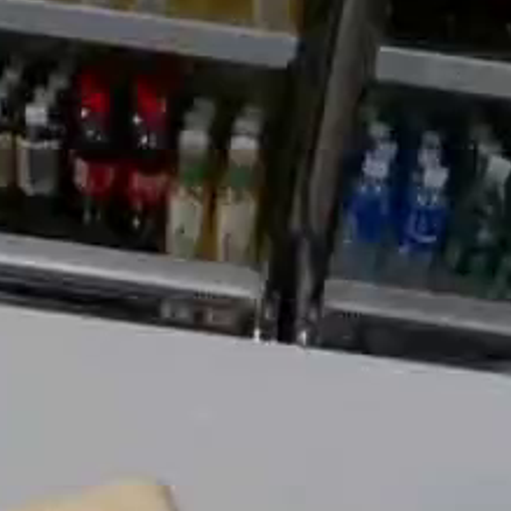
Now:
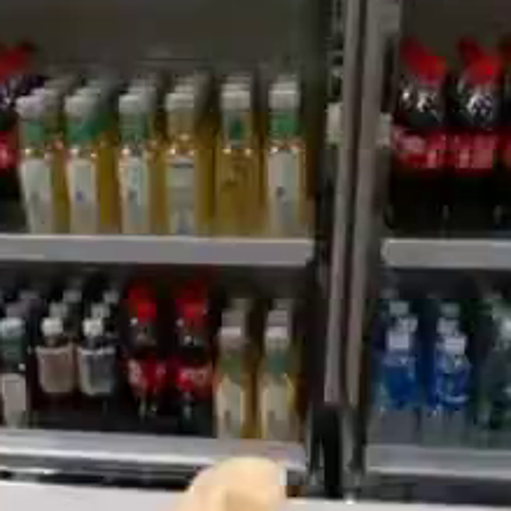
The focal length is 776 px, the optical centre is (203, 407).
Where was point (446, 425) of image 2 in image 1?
[411, 264]
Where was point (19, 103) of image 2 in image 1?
out of view
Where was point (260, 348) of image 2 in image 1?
[223, 160]
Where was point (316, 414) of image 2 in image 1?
[277, 240]
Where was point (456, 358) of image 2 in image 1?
[433, 193]
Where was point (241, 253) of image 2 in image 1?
[214, 43]
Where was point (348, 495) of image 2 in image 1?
[301, 333]
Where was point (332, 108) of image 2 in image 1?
out of view
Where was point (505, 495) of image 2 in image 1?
[461, 345]
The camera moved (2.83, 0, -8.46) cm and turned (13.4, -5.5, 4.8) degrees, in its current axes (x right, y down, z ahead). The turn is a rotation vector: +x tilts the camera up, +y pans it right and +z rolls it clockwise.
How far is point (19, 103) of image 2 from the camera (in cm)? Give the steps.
Match in image 1: out of view, so can't triangulate
Depth ≈ 110.4 cm
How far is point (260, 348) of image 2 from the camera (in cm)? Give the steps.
Match in image 1: (223, 160)
Lens distortion: small
Without the rotation = (223, 160) rotated by (-13.4, 5.5, -4.8) degrees = (283, 344)
Shift in x = 283 - 260 = 23 px
Pixels from centre = 283 - 203 = 80 px
Depth = (focal length · move right - pixels from centre · move ahead) / shift = (776 · 2.83 - 80 · (-8.46)) / 23 = (2196.08 - (-676.8)) / 23 = 2872.88 / 23 = 124.9 cm
